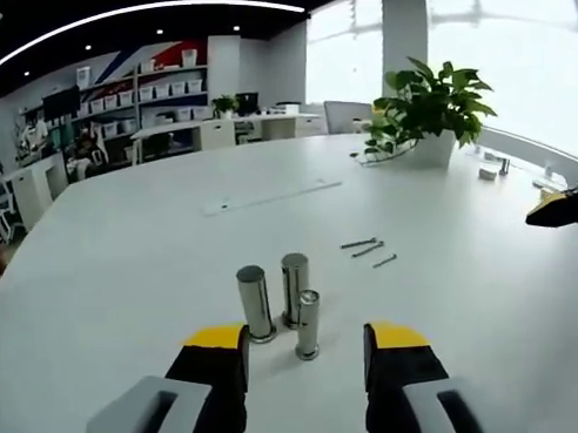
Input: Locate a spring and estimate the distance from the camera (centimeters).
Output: No spring in this image
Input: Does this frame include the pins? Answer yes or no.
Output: Yes
